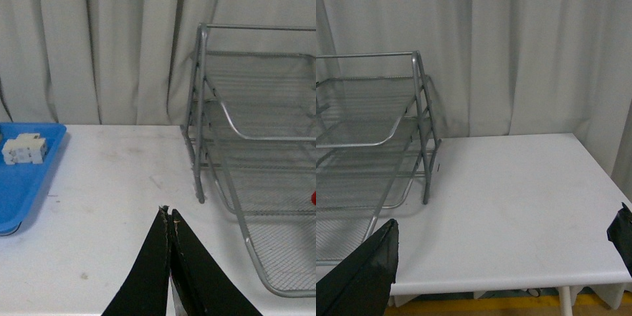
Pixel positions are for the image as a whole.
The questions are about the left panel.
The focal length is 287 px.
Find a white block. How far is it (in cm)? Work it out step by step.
Position in the image: (24, 149)
Edges: (2, 148), (46, 147)
Span in the image = sqrt((46 - 2)^2 + (148 - 147)^2) = 44 px
Real span ≈ 8.3 cm
Depth = focal length * real span / span in the image = 287 * 8.3 / 44 = 54.1 cm
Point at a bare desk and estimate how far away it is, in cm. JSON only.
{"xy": [117, 188], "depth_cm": 50.8}
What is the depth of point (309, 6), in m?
0.552
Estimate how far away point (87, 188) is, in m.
0.507
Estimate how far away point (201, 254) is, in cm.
7.6
